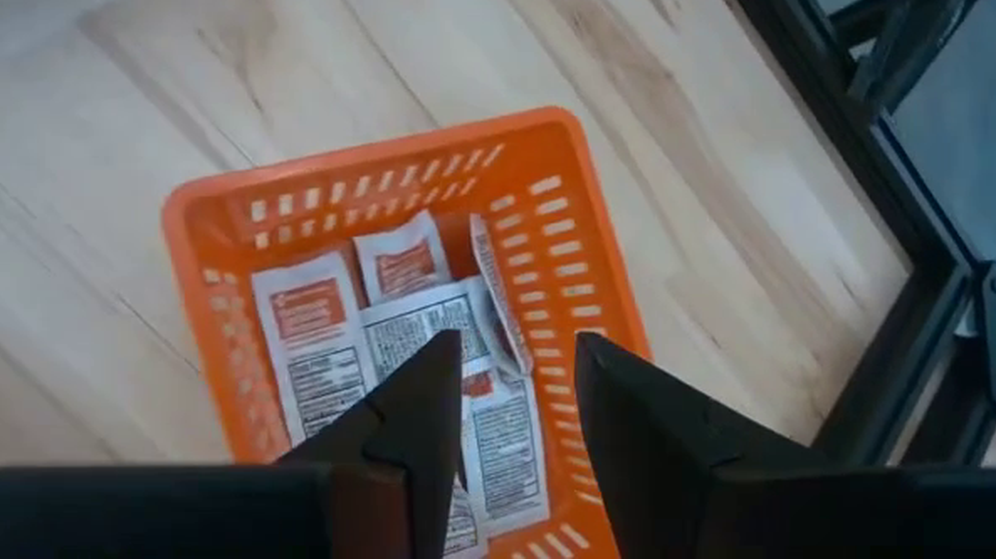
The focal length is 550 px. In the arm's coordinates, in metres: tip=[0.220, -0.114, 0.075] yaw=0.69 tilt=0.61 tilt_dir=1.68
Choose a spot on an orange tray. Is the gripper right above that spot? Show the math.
Orange tray: at (283, 214)
Where the gripper would land: (410, 345)
Gap right in the image ≈ -0.045 m
Gap up in the image ≈ 0.033 m
Image right, in the arm's axes = (cos(yaw), sin(yaw)) = (cos(0.69), sin(0.69)) = (0.771, 0.637)
Image up, in the arm's axes = (-sin(yaw), cos(yaw)) = (-0.637, 0.771)
Move = gap right * image right + gap up * image up = -0.045 * (0.771, 0.637) + 0.033 * (-0.637, 0.771) = (-0.056, -0.003) m
New position = tip + move = (0.220, -0.114) + (-0.056, -0.003) = (0.164, -0.117) m
Length of the move = sqrt((-0.056)^2 + (-0.003)^2) = 0.056 m
Lined up (within 0.02 m)? 0.056 >= 0.02, so no
